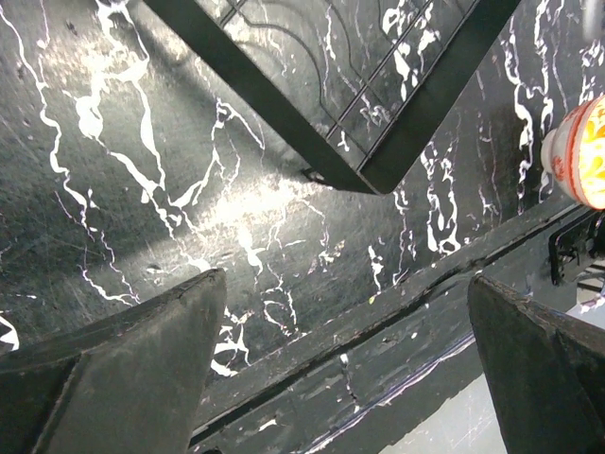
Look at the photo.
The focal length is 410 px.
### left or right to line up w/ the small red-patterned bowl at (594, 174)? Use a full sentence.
For alignment with the small red-patterned bowl at (594, 174), the direction of travel is right.

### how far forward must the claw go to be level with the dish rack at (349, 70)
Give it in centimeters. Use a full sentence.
In the pointing direction, the distance still to close between the jaws and the dish rack at (349, 70) is 19.8 centimeters.

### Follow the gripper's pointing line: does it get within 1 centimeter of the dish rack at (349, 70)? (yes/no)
No

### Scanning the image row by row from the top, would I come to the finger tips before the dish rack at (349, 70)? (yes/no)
No.

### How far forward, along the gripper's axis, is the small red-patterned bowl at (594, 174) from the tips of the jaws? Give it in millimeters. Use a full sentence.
The approach-axis offset between the TCP and the small red-patterned bowl at (594, 174) is 257 millimeters.

